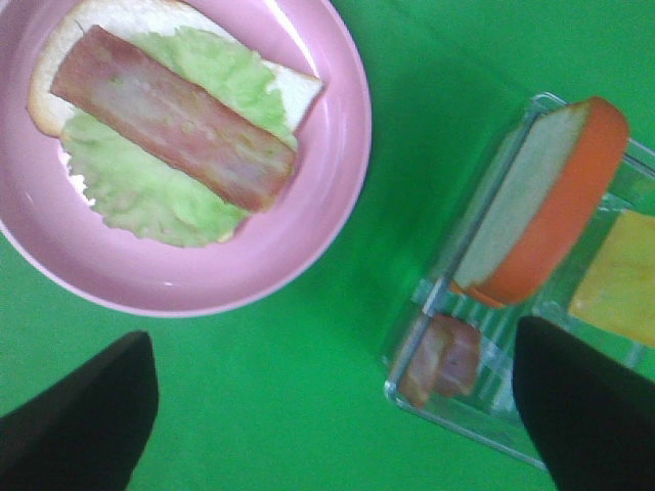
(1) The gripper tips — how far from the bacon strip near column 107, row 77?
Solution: That's about 208 millimeters.
